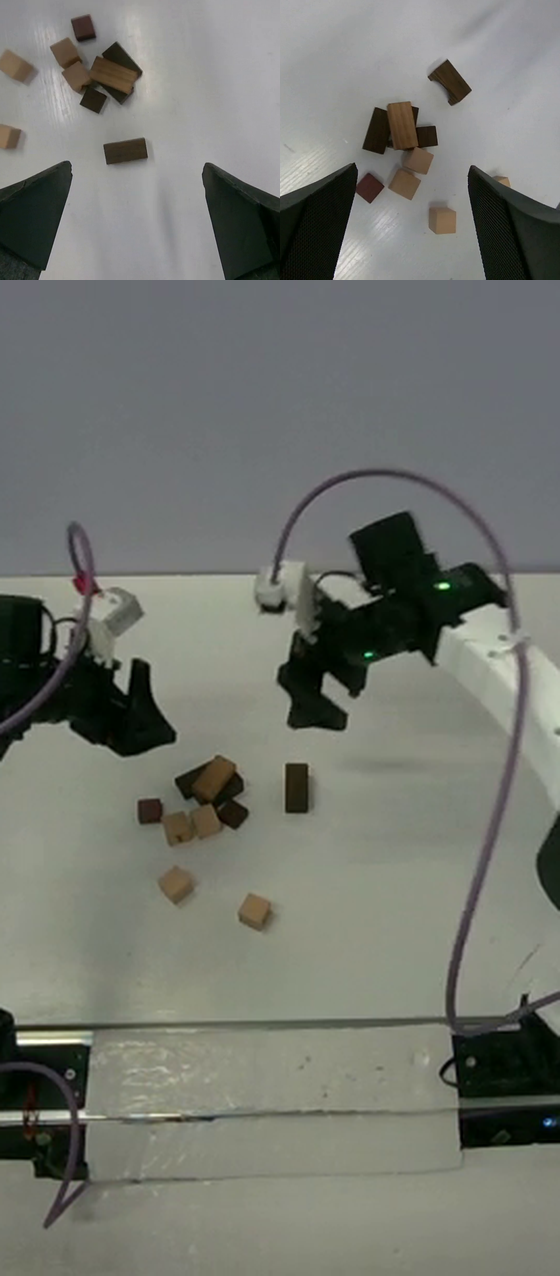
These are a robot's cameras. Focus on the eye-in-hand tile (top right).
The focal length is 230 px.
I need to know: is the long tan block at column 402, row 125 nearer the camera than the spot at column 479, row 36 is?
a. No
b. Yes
b
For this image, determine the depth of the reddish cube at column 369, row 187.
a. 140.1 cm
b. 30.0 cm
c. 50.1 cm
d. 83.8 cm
b
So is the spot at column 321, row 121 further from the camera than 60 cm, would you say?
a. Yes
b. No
b
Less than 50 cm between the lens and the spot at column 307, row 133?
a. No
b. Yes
b
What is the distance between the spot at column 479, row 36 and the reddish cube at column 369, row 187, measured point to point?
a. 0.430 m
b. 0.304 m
b
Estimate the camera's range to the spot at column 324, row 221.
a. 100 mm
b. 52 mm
a
